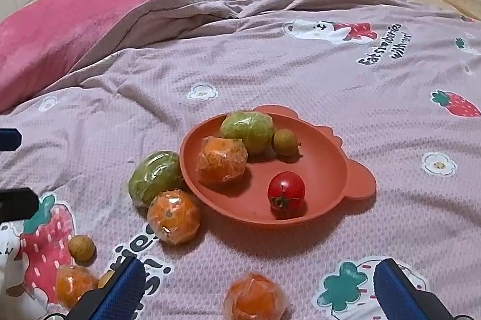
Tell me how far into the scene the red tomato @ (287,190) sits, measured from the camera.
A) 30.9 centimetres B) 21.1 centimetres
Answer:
B)
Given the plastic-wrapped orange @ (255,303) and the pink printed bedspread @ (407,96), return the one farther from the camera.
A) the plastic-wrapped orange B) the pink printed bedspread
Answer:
B)
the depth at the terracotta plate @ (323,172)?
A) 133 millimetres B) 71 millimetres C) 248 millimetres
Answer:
C)
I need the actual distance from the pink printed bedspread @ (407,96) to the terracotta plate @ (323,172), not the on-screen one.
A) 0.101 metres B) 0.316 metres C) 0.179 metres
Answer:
C)
